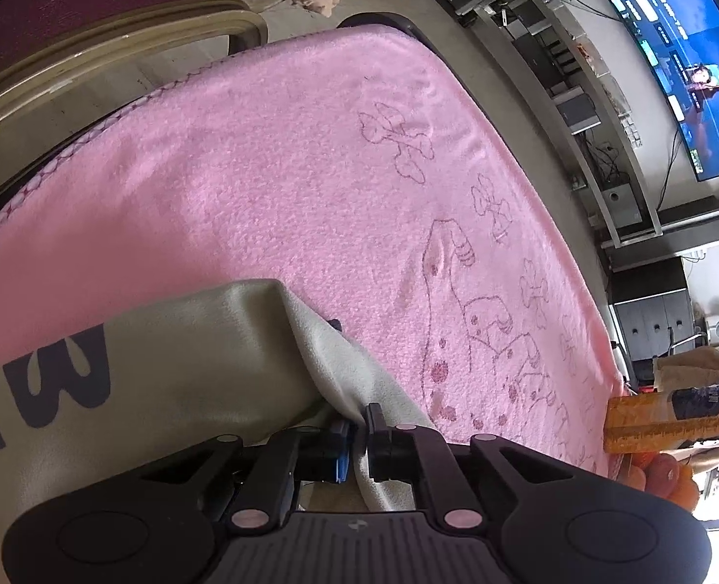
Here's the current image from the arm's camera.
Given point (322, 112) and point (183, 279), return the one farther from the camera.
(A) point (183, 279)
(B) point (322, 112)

B

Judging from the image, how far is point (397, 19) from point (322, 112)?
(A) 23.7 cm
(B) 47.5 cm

A

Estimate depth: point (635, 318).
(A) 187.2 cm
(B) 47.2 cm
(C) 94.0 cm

A

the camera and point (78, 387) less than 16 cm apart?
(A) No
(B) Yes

B

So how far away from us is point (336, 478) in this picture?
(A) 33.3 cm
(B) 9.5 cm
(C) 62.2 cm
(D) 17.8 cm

B

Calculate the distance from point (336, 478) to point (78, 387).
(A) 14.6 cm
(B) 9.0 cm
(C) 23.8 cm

B

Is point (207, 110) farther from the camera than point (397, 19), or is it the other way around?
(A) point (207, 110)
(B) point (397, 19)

B

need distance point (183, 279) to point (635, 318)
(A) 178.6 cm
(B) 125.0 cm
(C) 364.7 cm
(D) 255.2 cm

D

